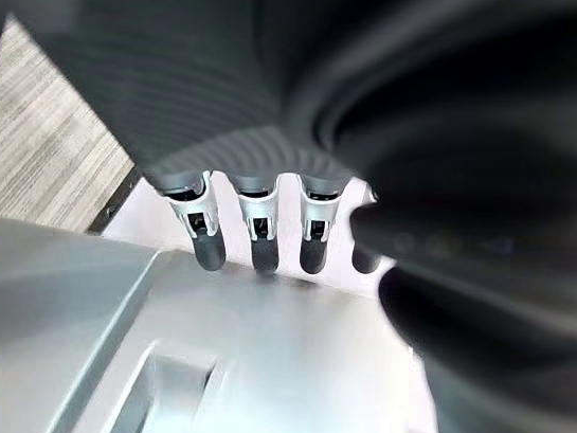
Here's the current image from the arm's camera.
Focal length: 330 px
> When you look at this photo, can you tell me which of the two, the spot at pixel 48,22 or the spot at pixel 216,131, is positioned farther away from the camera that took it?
The spot at pixel 216,131.
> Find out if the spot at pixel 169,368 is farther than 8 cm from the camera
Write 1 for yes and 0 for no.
1
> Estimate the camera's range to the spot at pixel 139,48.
About 6.6 cm.
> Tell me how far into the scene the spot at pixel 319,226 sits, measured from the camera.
About 15.2 cm.
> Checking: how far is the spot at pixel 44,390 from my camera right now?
About 13.8 cm.
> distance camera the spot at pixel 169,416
About 16.9 cm.
